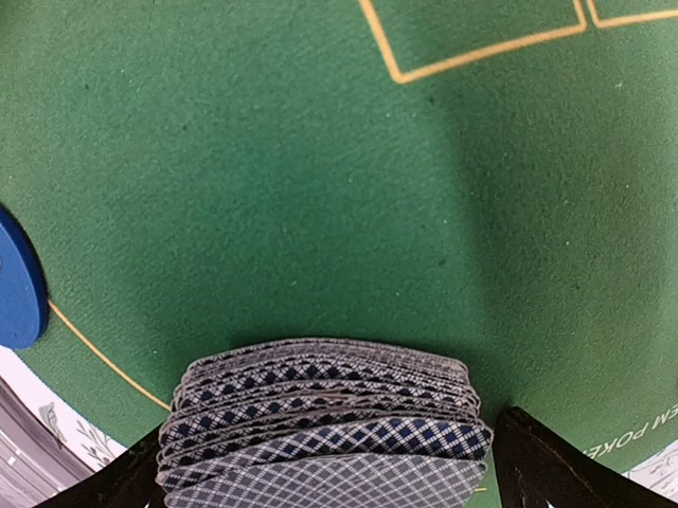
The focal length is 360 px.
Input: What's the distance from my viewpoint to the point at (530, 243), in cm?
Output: 6.9 cm
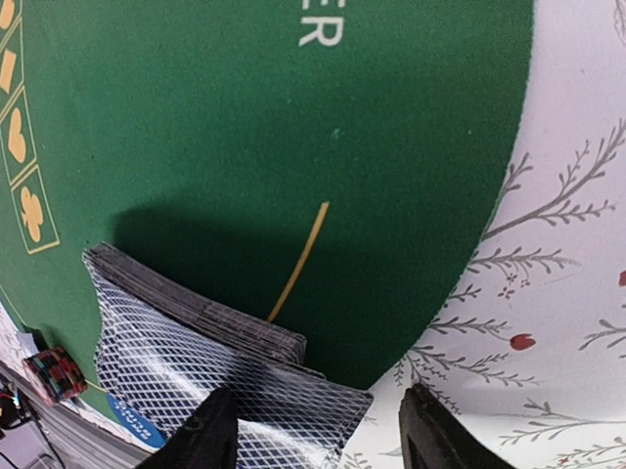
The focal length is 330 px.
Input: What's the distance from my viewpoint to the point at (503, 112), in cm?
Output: 6.1 cm
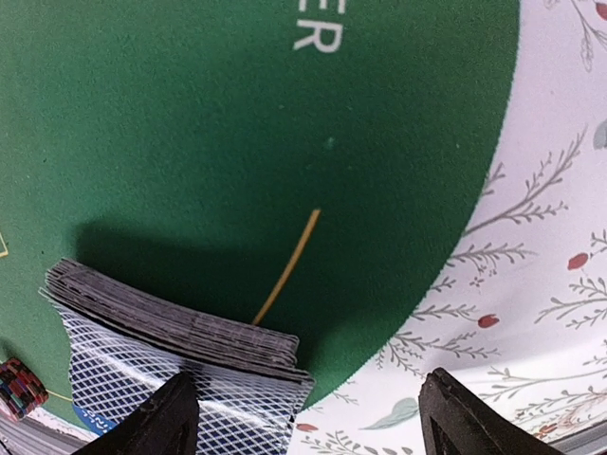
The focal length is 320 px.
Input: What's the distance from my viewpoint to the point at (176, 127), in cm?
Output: 7.6 cm
